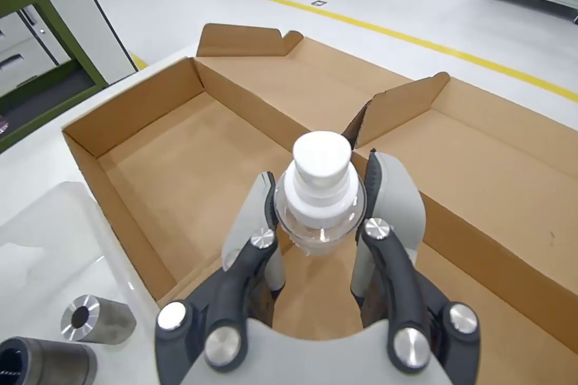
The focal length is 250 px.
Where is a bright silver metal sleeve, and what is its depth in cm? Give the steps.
Pixel: (98, 319)
Opposite edges: (96, 343), (101, 297)
Apparent span = √((101 - 96)² + (343 - 297)²) = 46 px
Physical span ≈ 4.1 cm
Depth = focal length × physical span / apparent span = 250 × 4.1 / 46 = 22.3 cm
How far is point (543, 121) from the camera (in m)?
0.332
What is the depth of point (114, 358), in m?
0.232
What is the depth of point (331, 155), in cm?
8.7
